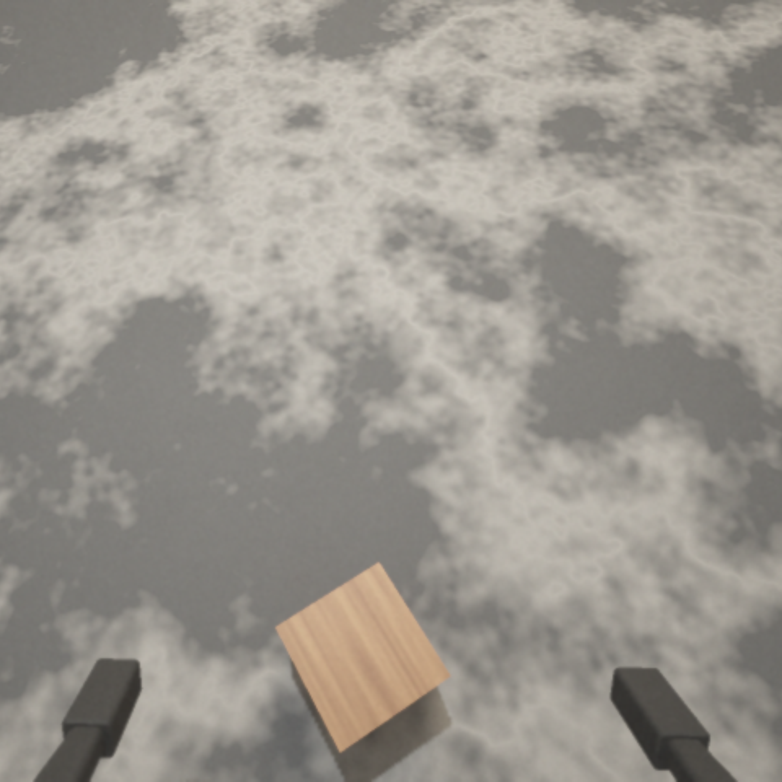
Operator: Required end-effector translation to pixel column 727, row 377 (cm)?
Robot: right by 15.4 cm, up by 4.1 cm, forward by 13.1 cm
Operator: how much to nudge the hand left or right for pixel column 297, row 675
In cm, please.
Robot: left by 2.0 cm
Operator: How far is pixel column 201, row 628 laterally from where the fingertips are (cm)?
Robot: left by 5.5 cm
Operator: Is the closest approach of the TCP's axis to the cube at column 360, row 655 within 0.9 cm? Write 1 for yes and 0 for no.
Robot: 0
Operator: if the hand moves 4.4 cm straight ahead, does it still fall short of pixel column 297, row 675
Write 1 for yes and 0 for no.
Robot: 1
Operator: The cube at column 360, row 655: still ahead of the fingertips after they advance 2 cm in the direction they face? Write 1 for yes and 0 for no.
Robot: 1
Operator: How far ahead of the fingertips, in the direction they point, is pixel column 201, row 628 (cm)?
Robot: 7.2 cm
